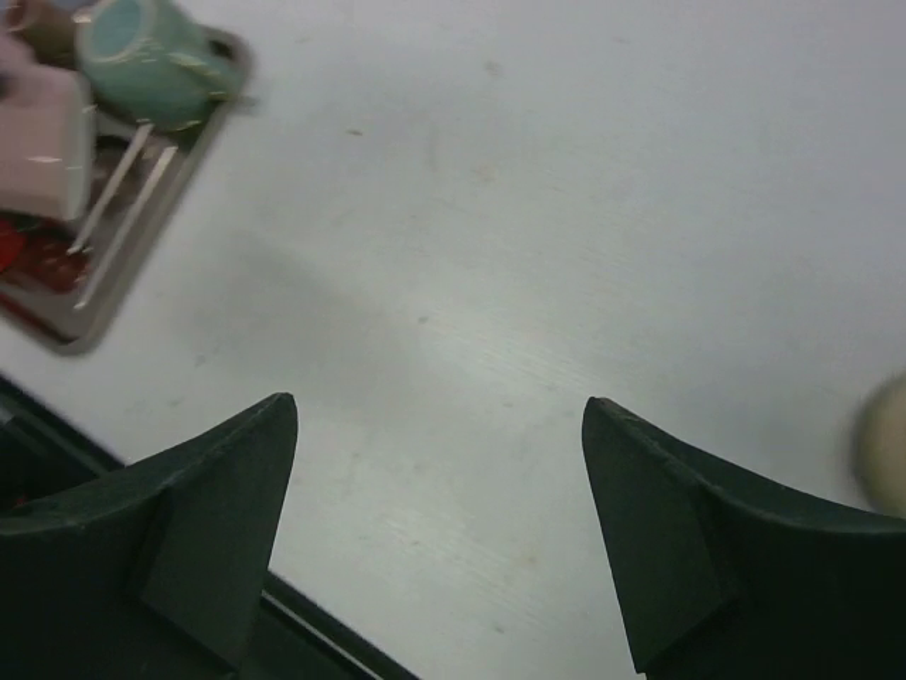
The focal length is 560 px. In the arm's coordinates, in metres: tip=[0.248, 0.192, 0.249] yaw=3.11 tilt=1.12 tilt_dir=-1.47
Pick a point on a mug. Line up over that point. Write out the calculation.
Mug: at (46, 99)
Where the gripper would land: (541, 448)
Offset right in the picture ≈ -0.228 m
Offset up in the picture ≈ 0.171 m
Picture right, in the arm's axes = (cos(yaw), sin(yaw)) = (cos(3.11), sin(3.11)) = (-1.000, 0.032)
Picture up, in the arm's axes = (-sin(yaw), cos(yaw)) = (-0.032, -1.000)
Move = offset right × picture right + offset up × picture up = -0.228 × (-1.000, 0.032) + 0.171 × (-0.032, -1.000) = (0.223, -0.178) m
Goal = tip + move = (0.248, 0.192) + (0.223, -0.178) = (0.471, 0.014) m
Length of the move = √(0.223² + (-0.178)²) = 0.285 m
Lined up before moving (within 0.02 m)? 0.285 ≥ 0.02, so no
